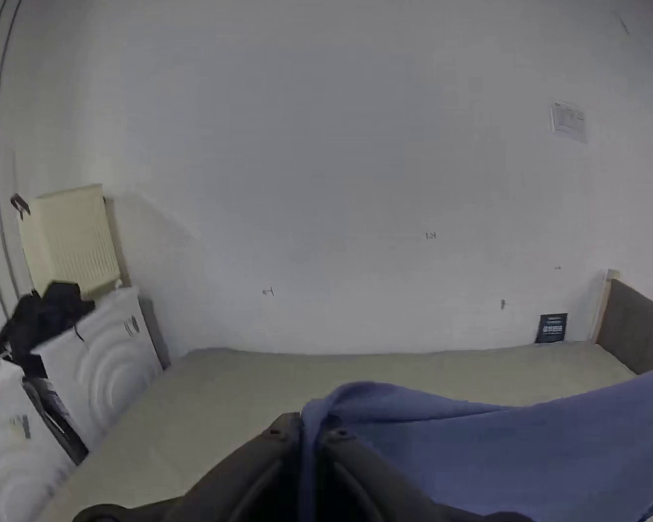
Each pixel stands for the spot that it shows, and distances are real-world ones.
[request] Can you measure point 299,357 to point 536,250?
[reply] 108.3 centimeters
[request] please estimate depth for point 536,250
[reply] 96.0 centimeters
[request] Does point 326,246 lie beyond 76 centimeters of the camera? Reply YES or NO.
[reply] YES
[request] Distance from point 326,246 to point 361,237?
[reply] 13.3 centimeters
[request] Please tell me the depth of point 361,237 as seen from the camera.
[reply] 102.0 centimeters
